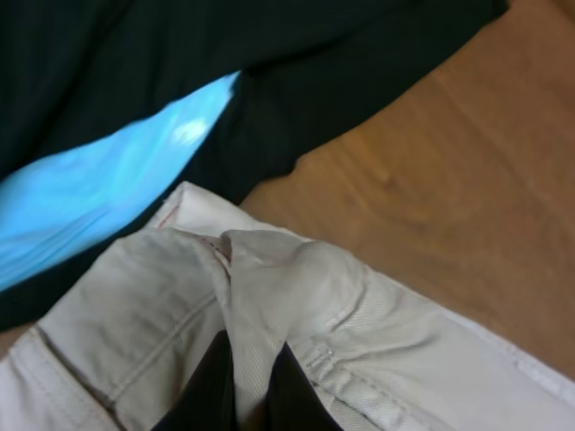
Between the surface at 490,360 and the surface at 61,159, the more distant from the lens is the surface at 490,360.
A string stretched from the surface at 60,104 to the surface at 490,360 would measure 27.7 cm.
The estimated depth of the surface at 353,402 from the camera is 19.7 cm.
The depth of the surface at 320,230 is 24.2 cm.
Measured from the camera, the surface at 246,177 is 22.8 cm away.
